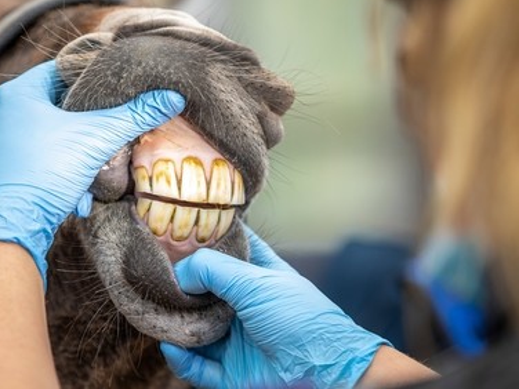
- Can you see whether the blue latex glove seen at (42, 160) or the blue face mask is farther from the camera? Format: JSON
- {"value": "blue face mask"}
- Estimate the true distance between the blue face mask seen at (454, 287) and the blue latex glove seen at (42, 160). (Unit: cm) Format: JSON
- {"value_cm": 43.8}
